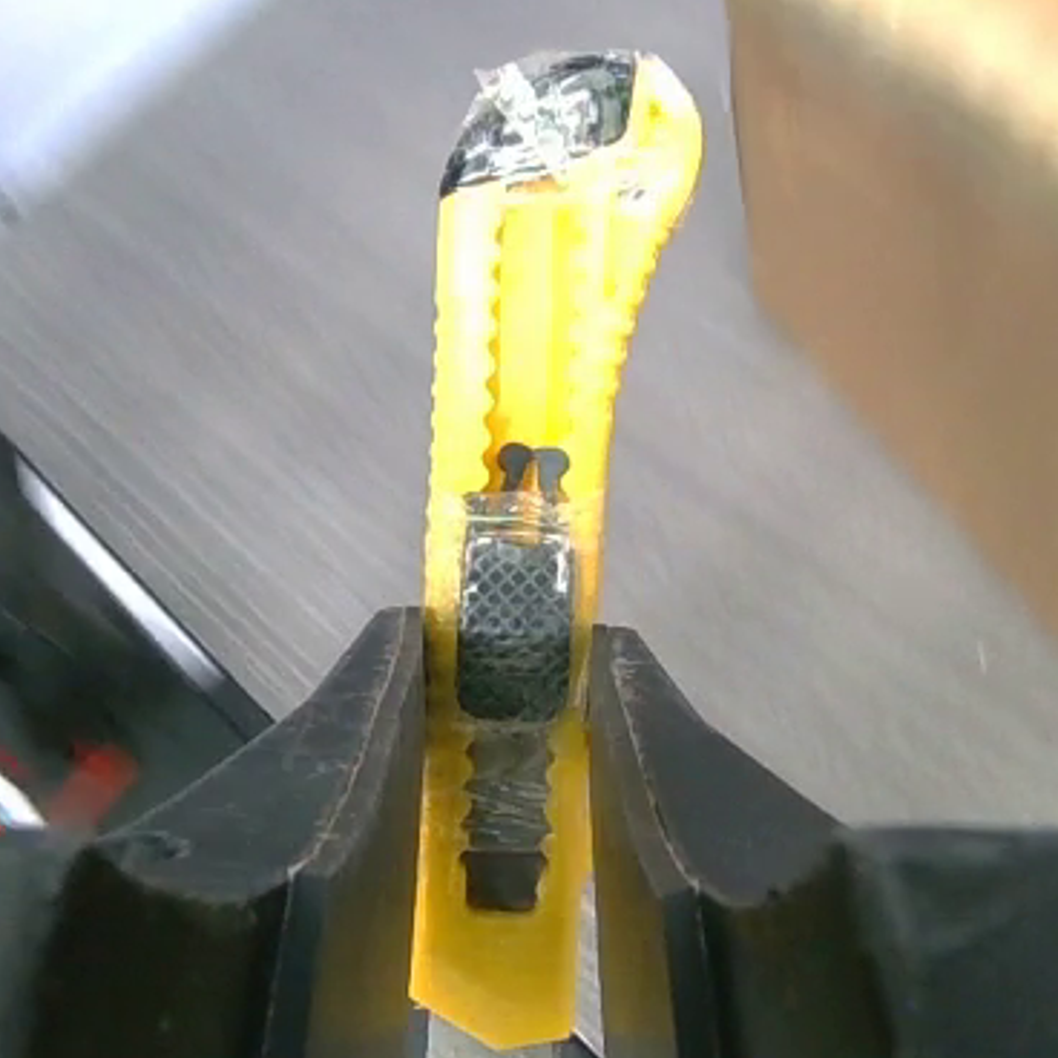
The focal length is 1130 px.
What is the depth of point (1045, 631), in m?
0.354
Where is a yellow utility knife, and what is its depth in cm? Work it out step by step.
Position in the image: (576, 153)
Endpoints: (445, 1020), (588, 56)
Size in the image = sqrt((588 - 445)**2 + (1020 - 56)**2) = 975 px
Real size ~ 12.3 cm
Depth = focal length * real size / size in the image = 1130 * 12.3 / 975 = 14.3 cm
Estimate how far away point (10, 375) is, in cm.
47.8
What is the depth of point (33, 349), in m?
0.481
